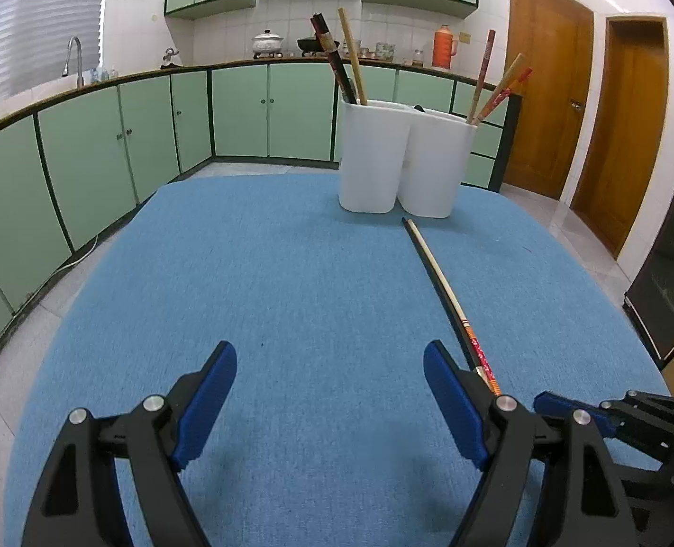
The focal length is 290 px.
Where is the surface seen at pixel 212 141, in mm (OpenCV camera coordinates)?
(-961, -1023, 1937)

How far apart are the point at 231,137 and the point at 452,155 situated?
2070 millimetres

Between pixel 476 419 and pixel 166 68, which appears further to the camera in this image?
pixel 166 68

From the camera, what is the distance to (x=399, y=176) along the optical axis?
31.3cm

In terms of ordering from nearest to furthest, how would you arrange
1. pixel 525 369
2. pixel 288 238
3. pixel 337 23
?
1. pixel 525 369
2. pixel 288 238
3. pixel 337 23

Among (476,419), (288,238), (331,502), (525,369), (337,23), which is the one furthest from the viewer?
(337,23)

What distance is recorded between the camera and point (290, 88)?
163.3cm

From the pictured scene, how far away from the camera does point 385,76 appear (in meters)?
1.491

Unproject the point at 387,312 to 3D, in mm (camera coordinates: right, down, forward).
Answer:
(37, 29, 211)

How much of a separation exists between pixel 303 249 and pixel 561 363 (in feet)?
0.815

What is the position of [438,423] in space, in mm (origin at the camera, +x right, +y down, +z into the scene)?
(58, 85, 143)

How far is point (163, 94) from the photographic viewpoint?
49.16 inches

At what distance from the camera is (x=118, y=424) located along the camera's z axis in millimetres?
60

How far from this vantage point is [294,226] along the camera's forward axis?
0.297 meters

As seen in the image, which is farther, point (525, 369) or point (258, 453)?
point (525, 369)

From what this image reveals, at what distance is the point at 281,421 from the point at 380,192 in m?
0.257

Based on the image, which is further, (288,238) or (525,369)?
(288,238)

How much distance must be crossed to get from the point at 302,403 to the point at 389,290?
11.6 cm

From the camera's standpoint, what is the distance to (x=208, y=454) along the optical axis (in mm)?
119

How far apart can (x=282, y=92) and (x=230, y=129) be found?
0.501 m

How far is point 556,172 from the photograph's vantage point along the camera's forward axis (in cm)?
204.2

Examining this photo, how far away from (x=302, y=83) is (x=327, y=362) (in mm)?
1941

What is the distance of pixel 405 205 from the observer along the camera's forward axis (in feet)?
1.123
